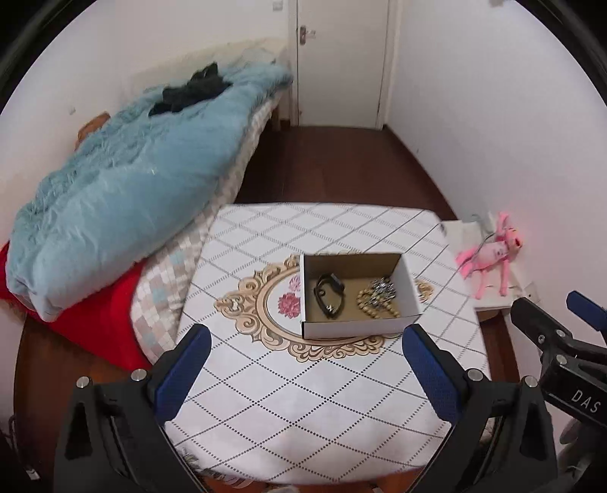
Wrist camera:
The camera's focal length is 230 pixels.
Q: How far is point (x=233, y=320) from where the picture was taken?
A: 37.4 centimetres.
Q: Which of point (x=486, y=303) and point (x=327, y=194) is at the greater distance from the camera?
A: Point (x=327, y=194).
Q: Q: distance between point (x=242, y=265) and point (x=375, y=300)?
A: 26.1 centimetres.
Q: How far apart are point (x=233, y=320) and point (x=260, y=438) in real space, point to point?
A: 20.3 centimetres.
